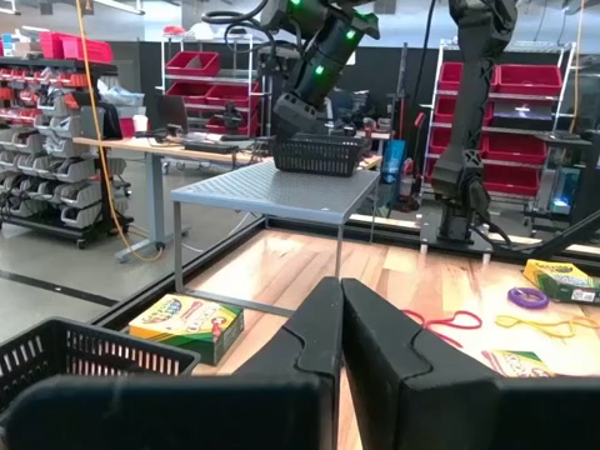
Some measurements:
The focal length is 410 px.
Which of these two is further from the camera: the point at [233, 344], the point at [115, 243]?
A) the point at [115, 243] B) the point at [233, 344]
A) the point at [115, 243]
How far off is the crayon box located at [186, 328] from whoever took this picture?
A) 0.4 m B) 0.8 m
A) 0.4 m
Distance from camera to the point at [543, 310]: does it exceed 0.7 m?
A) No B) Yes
A) No
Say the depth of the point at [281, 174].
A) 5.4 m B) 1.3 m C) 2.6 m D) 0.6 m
D) 0.6 m
